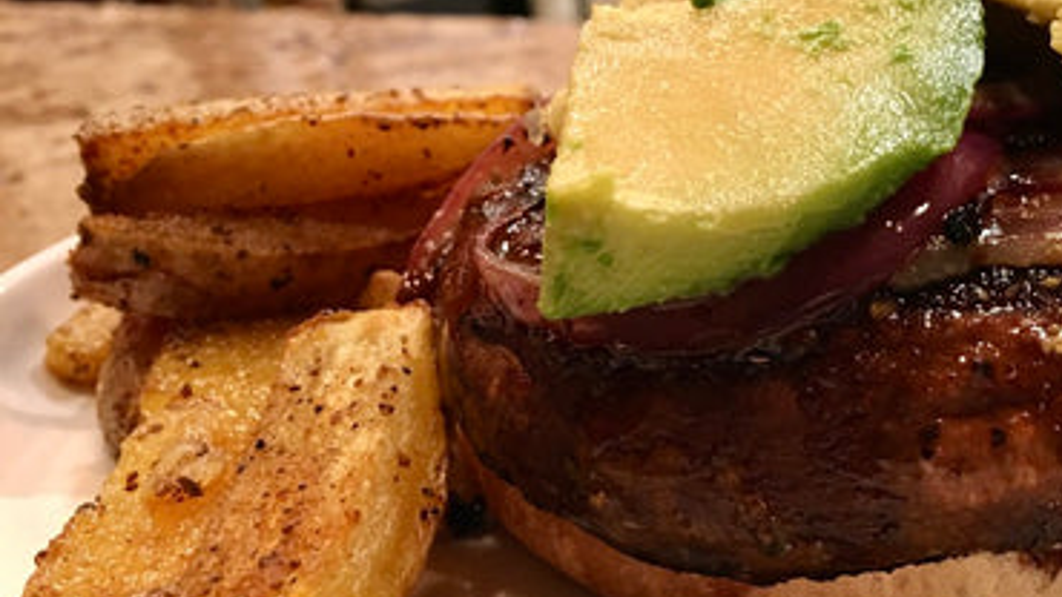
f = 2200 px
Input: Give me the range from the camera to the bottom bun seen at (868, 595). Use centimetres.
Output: ~28.3 centimetres.
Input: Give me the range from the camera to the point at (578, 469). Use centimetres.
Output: ~27.7 centimetres.
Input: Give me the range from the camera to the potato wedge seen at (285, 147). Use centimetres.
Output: ~31.7 centimetres.
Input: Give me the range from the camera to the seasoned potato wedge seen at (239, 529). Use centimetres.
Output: ~26.2 centimetres.
